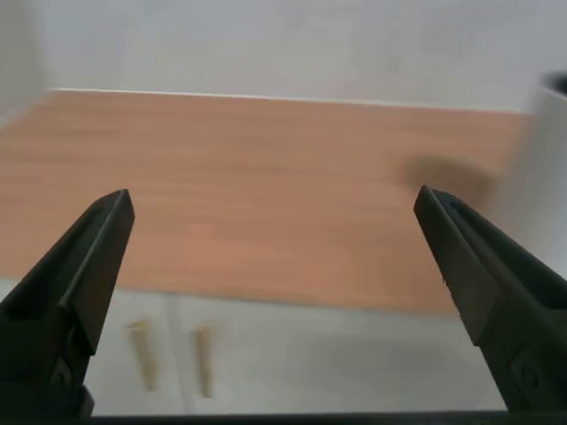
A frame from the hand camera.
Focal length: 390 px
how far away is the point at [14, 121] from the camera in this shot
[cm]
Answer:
71.5 cm
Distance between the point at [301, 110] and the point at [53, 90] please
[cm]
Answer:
59.0 cm
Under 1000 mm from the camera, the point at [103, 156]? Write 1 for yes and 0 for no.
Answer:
1
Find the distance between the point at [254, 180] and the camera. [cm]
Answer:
59.1 cm
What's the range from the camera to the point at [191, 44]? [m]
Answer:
0.814 m
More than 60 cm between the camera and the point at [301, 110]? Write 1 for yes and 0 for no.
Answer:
1
